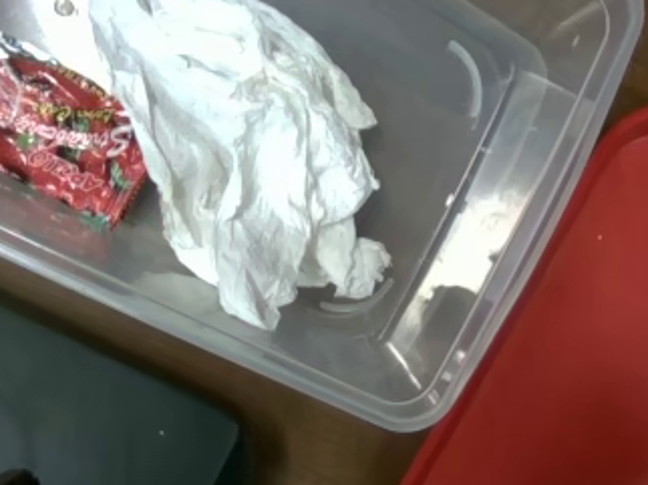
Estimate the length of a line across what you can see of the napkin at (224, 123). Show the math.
True size ≈ 9.8 cm
Opposite edges: (143, 153), (348, 79)
Size in pixels = √((348 − 143)² + (153 − 79)²) = 218 px
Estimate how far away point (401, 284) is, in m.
0.329
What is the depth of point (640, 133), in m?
0.335
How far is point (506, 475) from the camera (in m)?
0.348
